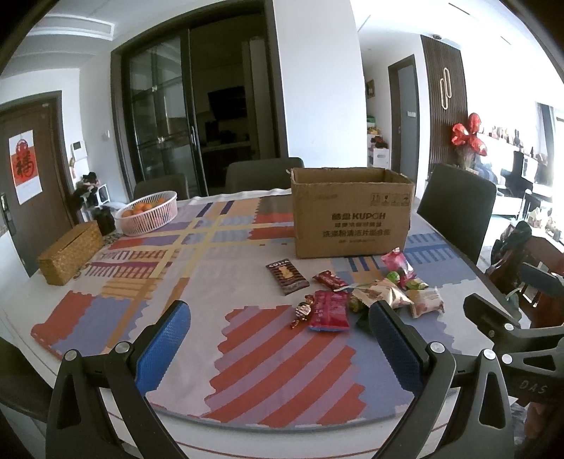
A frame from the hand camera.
### Look at the red packet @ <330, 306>: is the pink plastic basket @ <134, 225> to its left or its right in the photo?
left

### Toward the red packet: does the pink plastic basket @ <134, 225> go closer to the camera or farther from the camera?
closer

### With respect to the picture, does the pink plastic basket @ <134, 225> head down or up to reach the red packet?
down

### The red packet wider than 1.3in? (Y/N)
Y

